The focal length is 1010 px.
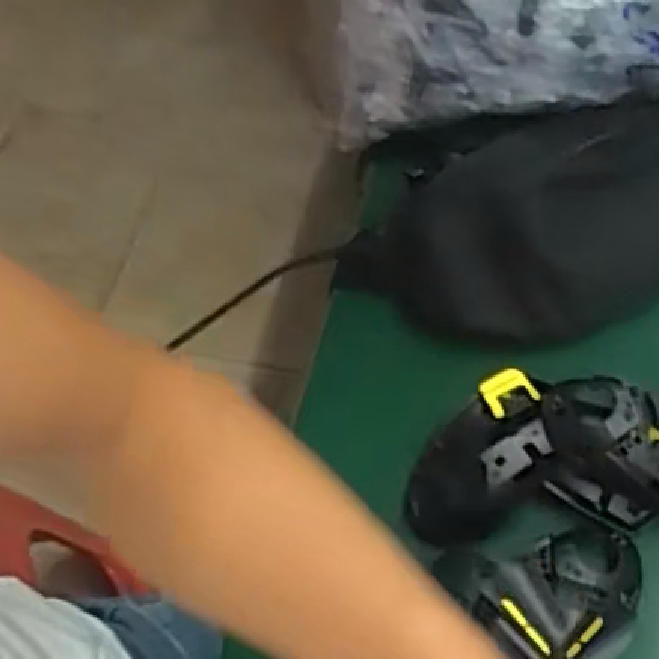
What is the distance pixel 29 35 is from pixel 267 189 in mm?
480

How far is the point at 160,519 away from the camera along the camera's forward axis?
0.40 metres

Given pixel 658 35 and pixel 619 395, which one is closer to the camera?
pixel 619 395

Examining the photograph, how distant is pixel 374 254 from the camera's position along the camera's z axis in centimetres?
69.5

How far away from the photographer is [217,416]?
1.318 ft

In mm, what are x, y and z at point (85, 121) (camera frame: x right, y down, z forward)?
(-401, -354, 1777)

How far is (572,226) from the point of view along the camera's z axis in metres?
0.65

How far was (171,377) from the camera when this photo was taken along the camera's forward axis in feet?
1.32

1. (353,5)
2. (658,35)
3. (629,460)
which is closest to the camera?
(629,460)

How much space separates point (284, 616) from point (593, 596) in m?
0.24

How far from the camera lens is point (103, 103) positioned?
1777 mm

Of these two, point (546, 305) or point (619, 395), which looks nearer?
point (619, 395)

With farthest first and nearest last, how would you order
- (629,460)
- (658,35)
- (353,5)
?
(353,5), (658,35), (629,460)

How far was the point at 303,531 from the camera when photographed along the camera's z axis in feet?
1.25

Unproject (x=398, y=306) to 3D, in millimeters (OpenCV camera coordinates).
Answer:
(48, -16, 695)

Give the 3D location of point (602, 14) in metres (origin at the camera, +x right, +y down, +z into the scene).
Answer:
(0.176, -0.205, 0.626)

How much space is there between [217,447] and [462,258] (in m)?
0.32

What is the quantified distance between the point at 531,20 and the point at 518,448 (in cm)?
27.8

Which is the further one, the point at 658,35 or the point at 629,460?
the point at 658,35

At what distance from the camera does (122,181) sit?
1780 millimetres

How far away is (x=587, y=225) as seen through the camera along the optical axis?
0.65 metres

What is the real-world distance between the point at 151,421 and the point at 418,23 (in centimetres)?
38.1
